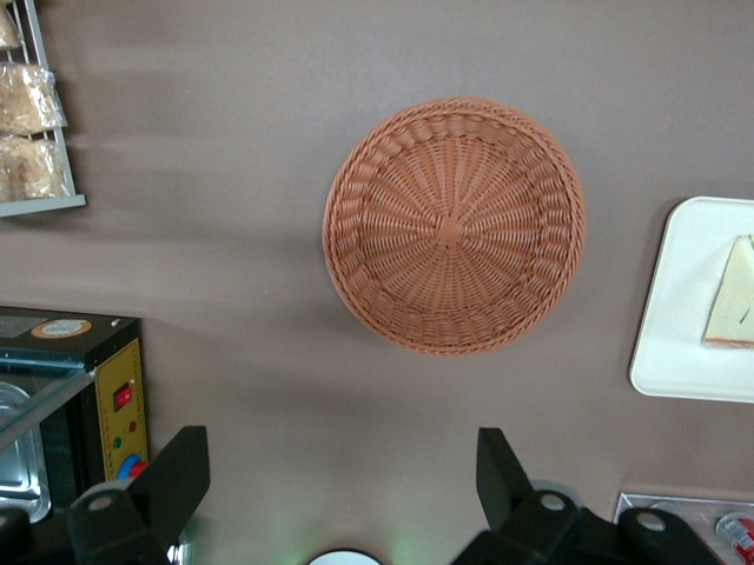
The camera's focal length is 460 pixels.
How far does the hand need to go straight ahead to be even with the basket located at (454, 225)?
Approx. 0.398 meters.
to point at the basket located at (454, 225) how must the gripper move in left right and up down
0.103 meters right and 0.063 meters up should do it.
